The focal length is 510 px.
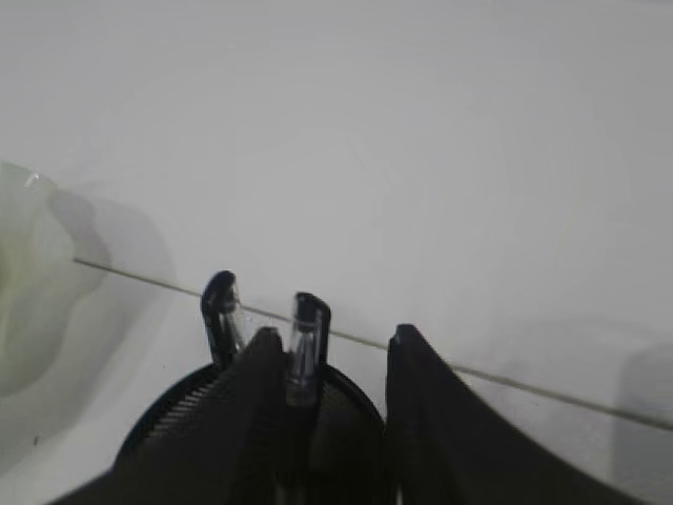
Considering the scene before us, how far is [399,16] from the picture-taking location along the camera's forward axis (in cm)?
60.7

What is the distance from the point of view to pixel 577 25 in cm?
57.4

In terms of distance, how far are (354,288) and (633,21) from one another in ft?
1.60

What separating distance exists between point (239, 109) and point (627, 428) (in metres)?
0.38

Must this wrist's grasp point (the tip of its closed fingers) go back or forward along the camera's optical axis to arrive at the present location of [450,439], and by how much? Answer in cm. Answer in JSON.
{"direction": "back", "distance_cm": 4.7}

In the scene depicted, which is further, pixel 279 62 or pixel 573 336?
pixel 279 62

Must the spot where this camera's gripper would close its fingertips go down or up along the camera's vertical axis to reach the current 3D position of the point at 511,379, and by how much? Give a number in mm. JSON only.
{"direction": "down", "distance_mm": 53}

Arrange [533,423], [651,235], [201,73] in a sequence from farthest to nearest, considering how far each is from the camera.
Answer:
[201,73] > [651,235] > [533,423]

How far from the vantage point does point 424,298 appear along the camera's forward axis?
0.32m

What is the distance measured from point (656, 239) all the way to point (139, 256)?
1.130 feet

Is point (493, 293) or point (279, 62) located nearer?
point (493, 293)

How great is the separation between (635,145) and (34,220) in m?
0.44

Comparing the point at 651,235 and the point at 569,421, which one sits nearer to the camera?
the point at 569,421

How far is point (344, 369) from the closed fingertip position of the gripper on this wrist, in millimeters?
171

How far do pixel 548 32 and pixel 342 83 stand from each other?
0.803 feet

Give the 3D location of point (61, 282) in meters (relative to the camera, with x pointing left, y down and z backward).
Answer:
(0.177, 0.032, -0.332)

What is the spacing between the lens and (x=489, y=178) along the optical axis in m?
0.40

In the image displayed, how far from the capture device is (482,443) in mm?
73

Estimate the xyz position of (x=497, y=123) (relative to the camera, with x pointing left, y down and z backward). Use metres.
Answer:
(-0.137, -0.094, -0.445)

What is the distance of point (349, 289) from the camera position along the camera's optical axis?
1.060ft

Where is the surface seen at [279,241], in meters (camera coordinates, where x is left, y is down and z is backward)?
(0.041, 0.006, -0.354)

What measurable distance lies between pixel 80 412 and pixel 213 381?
13.7cm

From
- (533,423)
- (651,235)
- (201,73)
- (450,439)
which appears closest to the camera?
(450,439)

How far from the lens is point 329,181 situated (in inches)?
15.65

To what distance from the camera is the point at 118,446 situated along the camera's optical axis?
0.840 ft

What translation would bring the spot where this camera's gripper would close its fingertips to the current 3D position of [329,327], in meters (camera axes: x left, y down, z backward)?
(0.004, 0.030, -0.181)

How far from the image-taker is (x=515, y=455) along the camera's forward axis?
0.07 meters
